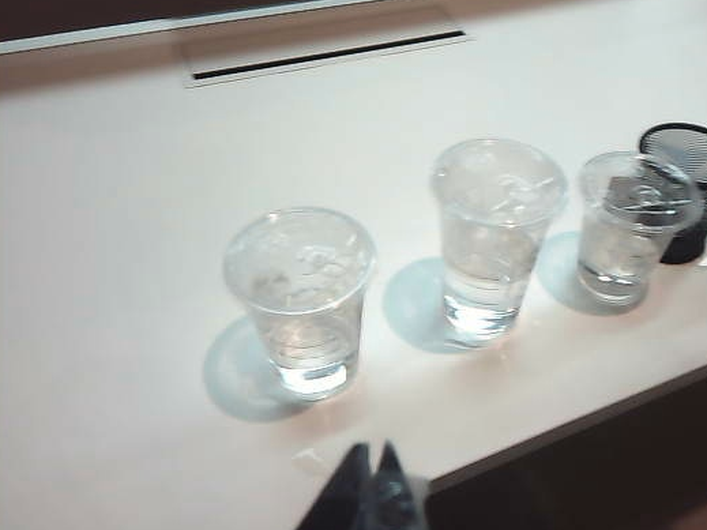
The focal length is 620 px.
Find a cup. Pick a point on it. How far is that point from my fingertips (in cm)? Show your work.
Where the fingertips would meet: pixel (373, 468), depth ≈ 9.5 cm
Cup: pixel (300, 266), depth ≈ 39.5 cm
Forward = object depth - fingertip depth = 39.5 - 9.5 = 30.0 cm
Right of the fingertips ≈ -7.6 cm
Down from the fingertips ≈ -0.9 cm
Distance = √(forward² + right² + down²) = √(30.0² + (-7.6)² + (-0.9)²) = 31.0 cm
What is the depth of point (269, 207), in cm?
61.0
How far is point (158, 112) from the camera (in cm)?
71.3
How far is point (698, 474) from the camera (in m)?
1.191
